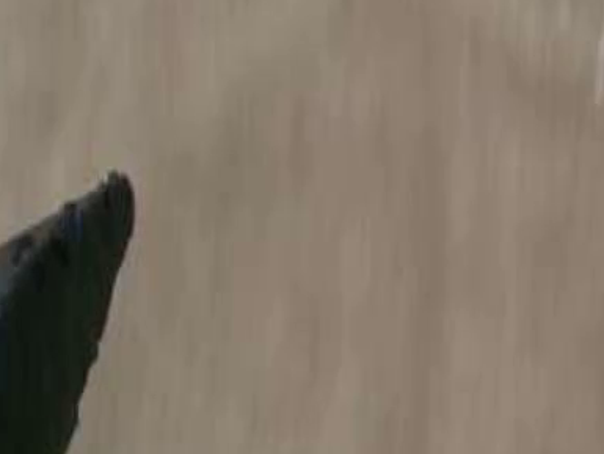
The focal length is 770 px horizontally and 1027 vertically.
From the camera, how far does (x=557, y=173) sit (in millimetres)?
479

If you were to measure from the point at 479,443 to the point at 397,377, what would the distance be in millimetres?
61

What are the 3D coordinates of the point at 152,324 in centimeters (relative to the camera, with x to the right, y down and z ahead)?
(-10.2, 5.1, 55.6)

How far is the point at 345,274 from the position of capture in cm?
51.6

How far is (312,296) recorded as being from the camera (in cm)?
52.1

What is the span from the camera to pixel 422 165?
19.94 inches

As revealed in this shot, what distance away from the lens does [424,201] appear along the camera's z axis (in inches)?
19.96

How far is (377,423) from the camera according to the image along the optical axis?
1.551 ft

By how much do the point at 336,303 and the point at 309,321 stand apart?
2.0cm

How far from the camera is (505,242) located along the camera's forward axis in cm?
48.5

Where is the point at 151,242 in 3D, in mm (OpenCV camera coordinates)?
(-109, 8, 583)

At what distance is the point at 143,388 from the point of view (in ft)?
1.762

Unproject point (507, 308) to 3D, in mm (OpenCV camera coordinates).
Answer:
(130, 38, 473)

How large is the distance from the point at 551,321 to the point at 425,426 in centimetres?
9.2

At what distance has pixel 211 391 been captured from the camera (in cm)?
51.9
